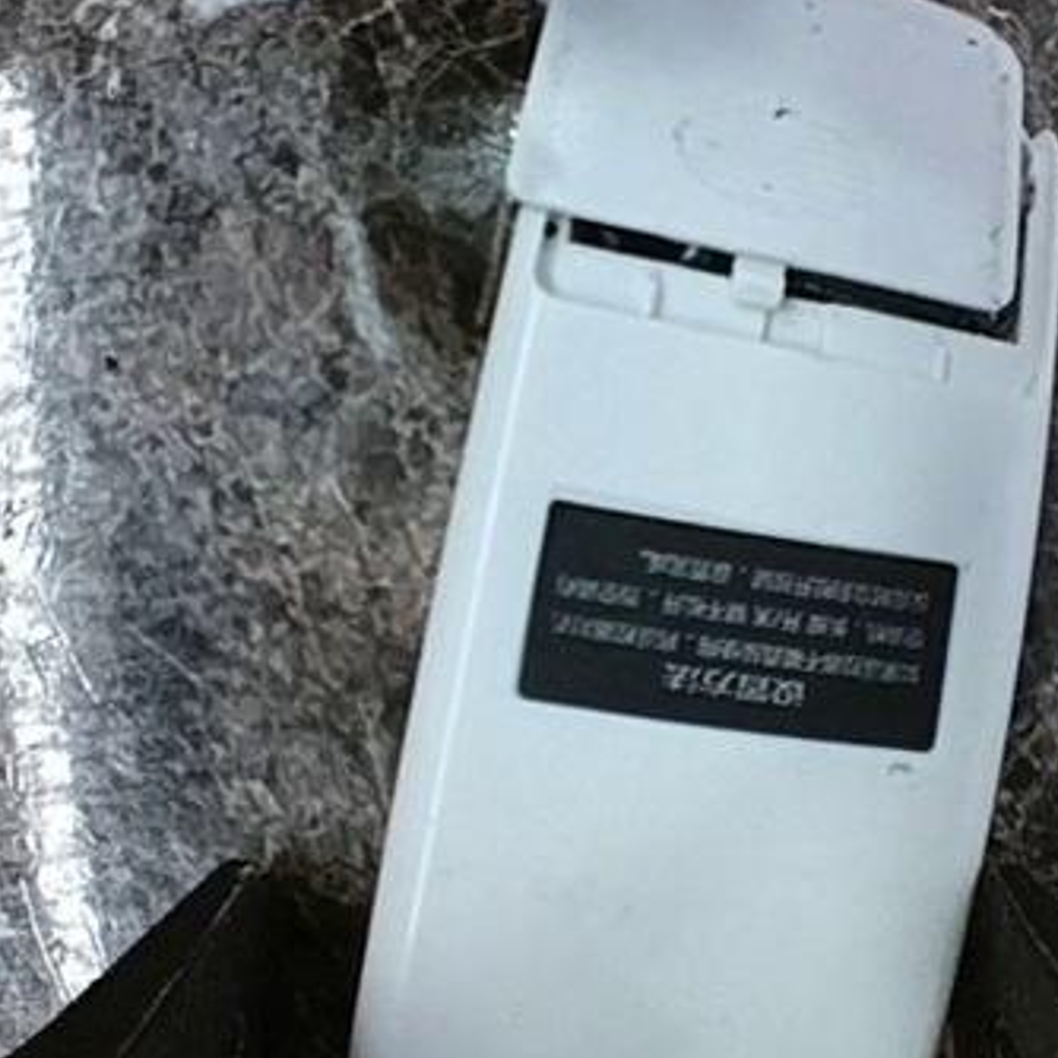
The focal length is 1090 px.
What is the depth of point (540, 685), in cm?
8.7
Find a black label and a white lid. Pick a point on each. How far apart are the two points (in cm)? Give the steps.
Black label: pixel (660, 619), depth ≈ 8.9 cm
White lid: pixel (736, 102), depth ≈ 9.9 cm
Difference across the image ≈ 4.6 cm
Depth difference = 9.9 - 8.9 = 1.0 cm
Total distance = √(difference across the image² + depth difference²) = √(4.6² + 1.0²) = 4.7 cm
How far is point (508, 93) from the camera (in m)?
0.118
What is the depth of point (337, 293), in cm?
11.1
